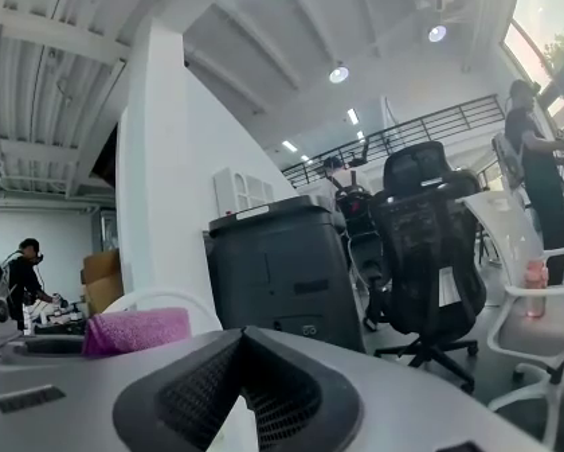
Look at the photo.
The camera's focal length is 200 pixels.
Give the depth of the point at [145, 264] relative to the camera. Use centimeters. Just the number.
59.5

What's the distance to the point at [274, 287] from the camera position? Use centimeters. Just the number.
74.1

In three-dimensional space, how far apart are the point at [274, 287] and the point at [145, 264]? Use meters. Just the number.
0.477

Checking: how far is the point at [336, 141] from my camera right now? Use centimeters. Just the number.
624.6

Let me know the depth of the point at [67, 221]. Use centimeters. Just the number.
234.2

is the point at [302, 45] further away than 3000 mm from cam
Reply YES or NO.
YES.

